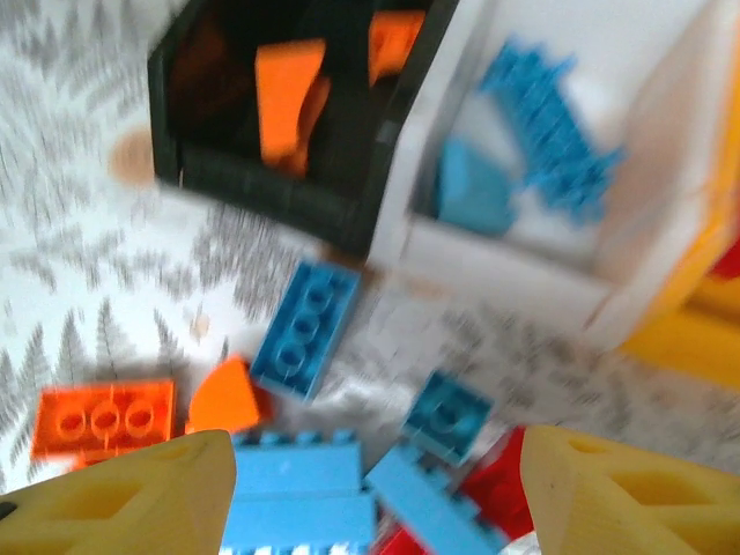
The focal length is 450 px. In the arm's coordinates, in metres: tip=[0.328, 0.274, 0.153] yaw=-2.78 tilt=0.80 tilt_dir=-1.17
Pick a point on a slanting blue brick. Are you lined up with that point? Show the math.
Slanting blue brick: at (303, 330)
Going straight down, the gripper lands at: (387, 447)
Offset right in the picture ≈ -0.039 m
Offset up in the picture ≈ 0.054 m
Picture right, in the arm's axes = (cos(yaw), sin(yaw)) = (cos(-2.78), sin(-2.78)) = (-0.935, -0.354)
Picture up, in the arm's axes = (-sin(yaw), cos(yaw)) = (0.354, -0.935)
Move = offset right × picture right + offset up × picture up = -0.039 × (-0.935, -0.354) + 0.054 × (0.354, -0.935) = (0.056, -0.037) m
Goal = tip + move = (0.328, 0.274) + (0.056, -0.037) = (0.384, 0.237) m
Length of the move = √(0.056² + (-0.037)²) = 0.067 m
Lined up (within 0.02 m)? 0.067 ≥ 0.02, so no
